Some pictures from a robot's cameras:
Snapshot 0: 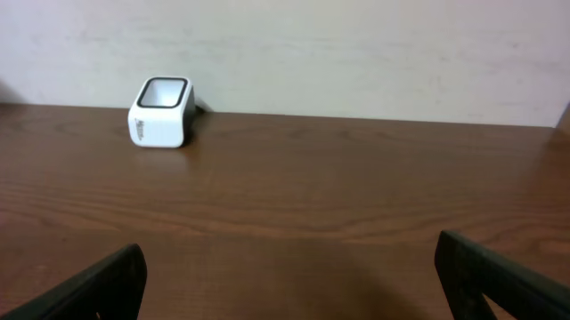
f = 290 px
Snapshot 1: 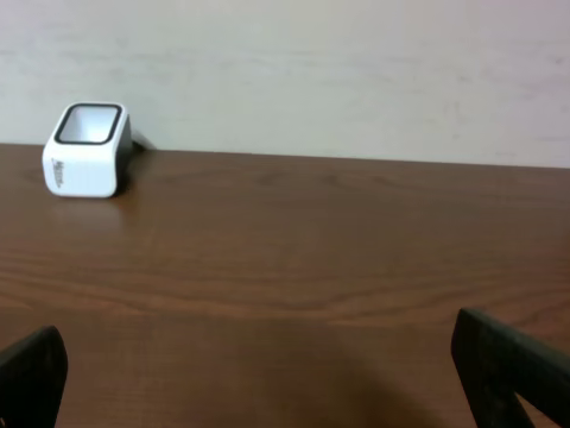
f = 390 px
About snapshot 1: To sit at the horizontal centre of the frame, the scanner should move right.
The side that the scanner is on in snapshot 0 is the left.
